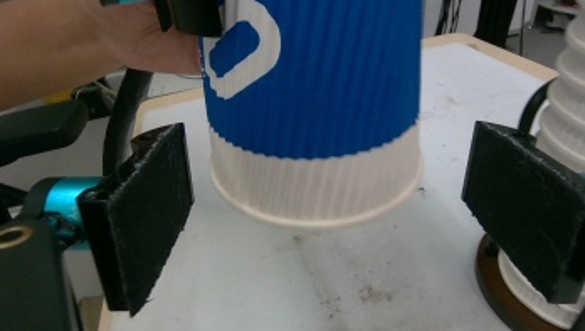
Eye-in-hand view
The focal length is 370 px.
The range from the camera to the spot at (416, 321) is 224mm.
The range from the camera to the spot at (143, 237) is 82mm.
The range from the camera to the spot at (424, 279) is 247mm.
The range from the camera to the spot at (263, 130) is 91mm.
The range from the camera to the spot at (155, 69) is 222mm.
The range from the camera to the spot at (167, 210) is 93mm.
